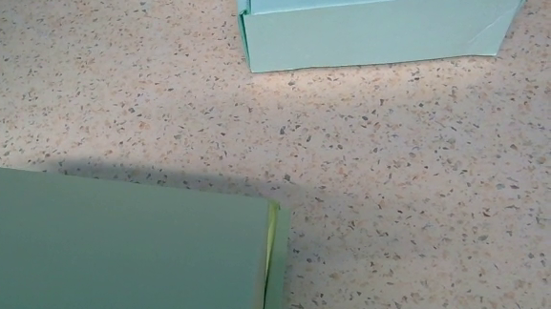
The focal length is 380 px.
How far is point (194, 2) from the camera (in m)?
0.279
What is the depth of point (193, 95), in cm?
23.8
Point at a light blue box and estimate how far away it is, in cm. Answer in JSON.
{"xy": [304, 17], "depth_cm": 20.5}
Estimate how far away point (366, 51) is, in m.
0.222
